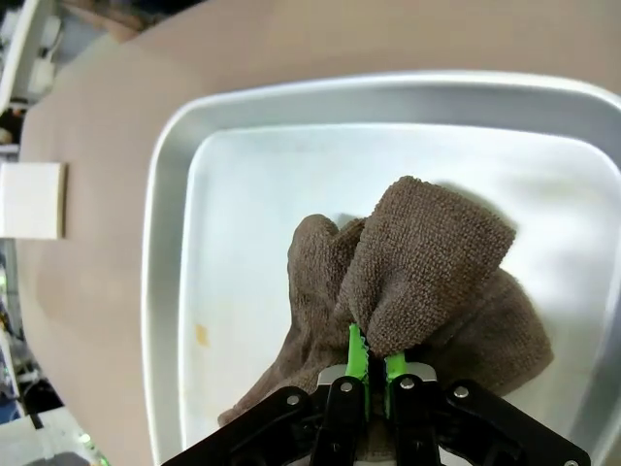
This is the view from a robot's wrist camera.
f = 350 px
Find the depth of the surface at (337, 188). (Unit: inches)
7.0 in

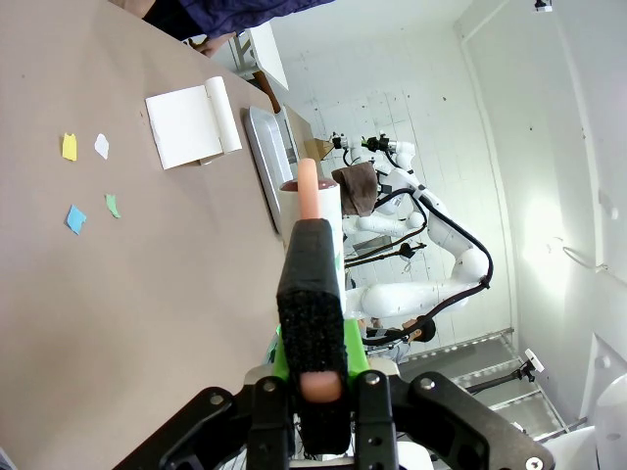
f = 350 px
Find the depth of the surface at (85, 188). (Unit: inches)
11.0 in

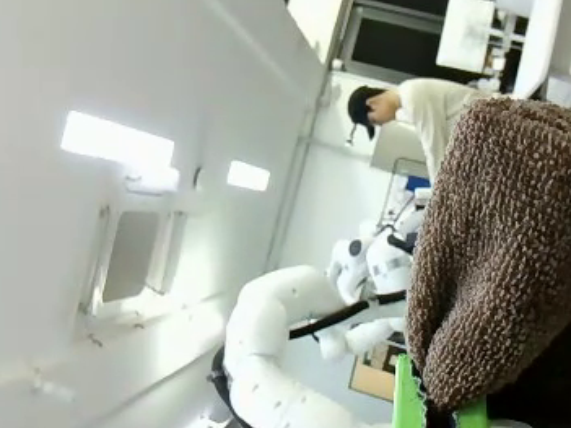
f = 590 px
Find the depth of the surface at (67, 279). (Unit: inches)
106.7 in

